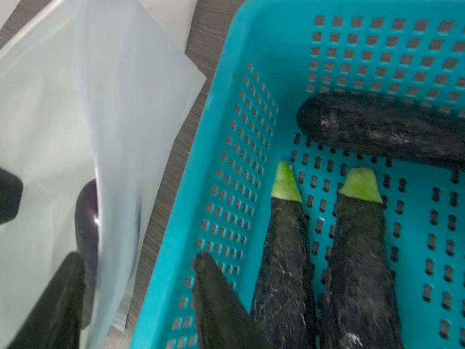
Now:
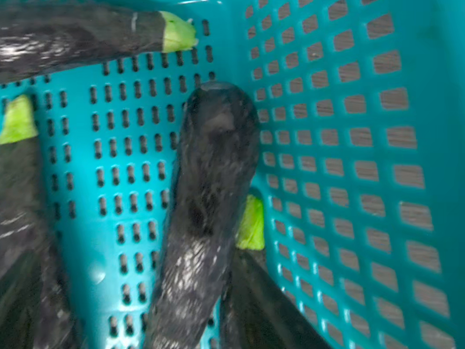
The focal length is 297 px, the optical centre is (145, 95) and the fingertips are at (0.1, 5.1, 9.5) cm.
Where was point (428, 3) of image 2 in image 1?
out of view
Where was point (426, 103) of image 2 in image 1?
out of view
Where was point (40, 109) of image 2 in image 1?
[377, 184]
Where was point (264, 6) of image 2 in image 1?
out of view
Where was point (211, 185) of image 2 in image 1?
out of view
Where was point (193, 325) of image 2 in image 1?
out of view
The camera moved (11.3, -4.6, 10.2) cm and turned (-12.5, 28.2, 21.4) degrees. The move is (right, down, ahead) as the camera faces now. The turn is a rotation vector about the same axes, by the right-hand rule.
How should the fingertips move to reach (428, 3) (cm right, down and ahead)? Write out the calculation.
Same point in image 1: out of view, so can't triangulate
Depth by eye ≈ 7.7 cm
Right of the camera ≈ 7.3 cm
Down from the camera ≈ -2.2 cm
Offset = (right, down, depth) − fingertips = (7.3, -2.2, 7.7) − (0.1, 5.1, 9.5) = (7.2, -7.3, -1.8) cm
If I closed now, would that point be between the fingertips? no
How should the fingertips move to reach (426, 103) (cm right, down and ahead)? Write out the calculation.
Same point in image 1: out of view, so can't triangulate
Depth by eye ≈ 7.9 cm
Right of the camera = (x − centre x) × depth ÷ focal length = (426 − 145) × 7.9 ÷ 297 = 7.5 cm
Down from the camera = (y − centre y) × depth ÷ focal length = (103 − 95) × 7.9 ÷ 297 = 0.2 cm
Offset = (right, down, depth) − fingertips = (7.5, 0.2, 7.9) − (0.1, 5.1, 9.5) = (7.4, -4.9, -1.6) cm
If I closed now, would that point be between the fingertips? no
